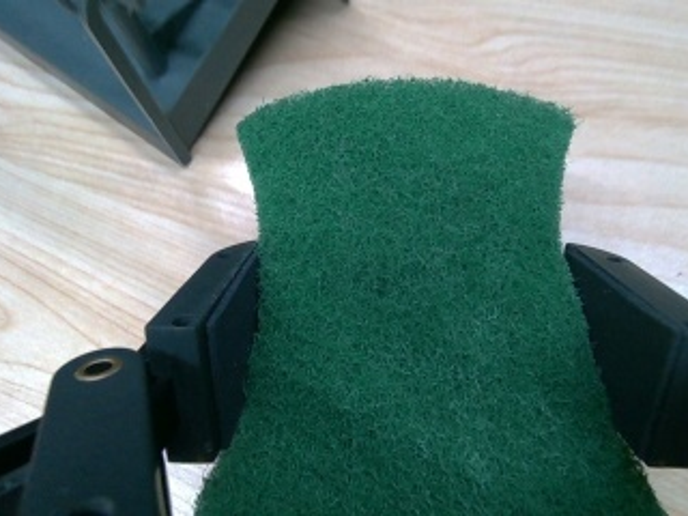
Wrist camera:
<question>Work out whether the surface at (510, 403) or the surface at (667, 248) is the more distant one. Format: JSON</question>
<answer>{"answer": "surface at (667, 248)"}</answer>
<question>how far away is the green scouring sponge seen at (407, 291) from the camera in this shot
Answer in cm. Format: JSON</question>
<answer>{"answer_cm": 8.6}</answer>
<question>At what distance from the camera does the surface at (330, 461) appear (cm)? Format: JSON</question>
<answer>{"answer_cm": 7.7}</answer>
<question>Depth-wise, the surface at (59, 265) or the surface at (99, 394): which comes first? Format: JSON</question>
<answer>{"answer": "surface at (99, 394)"}</answer>
<question>Looking at this photo, what's the depth of the surface at (650, 35) (cm)? Format: JSON</question>
<answer>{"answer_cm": 15.8}</answer>
<question>is the camera less than 20cm away from the surface at (493, 72)
Format: JSON</question>
<answer>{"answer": true}</answer>
